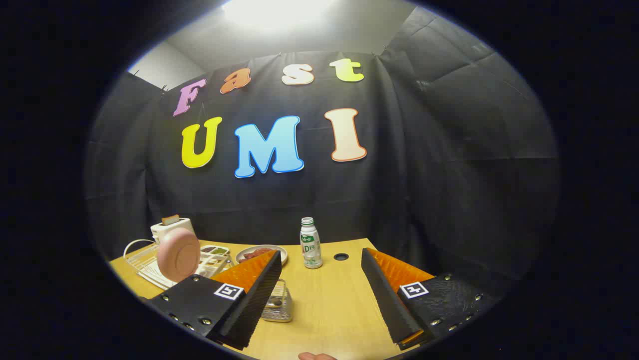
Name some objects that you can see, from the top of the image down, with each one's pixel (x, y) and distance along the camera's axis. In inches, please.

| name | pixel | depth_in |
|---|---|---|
| yellow letter | [344, 67] | 27.7 |
| yellow letter | [295, 74] | 27.4 |
| orange letter | [239, 78] | 26.9 |
| blue letter | [281, 140] | 27.6 |
| orange letter | [348, 148] | 28.0 |
| yellow letter | [191, 160] | 26.6 |
| white green bottle | [309, 238] | 17.7 |

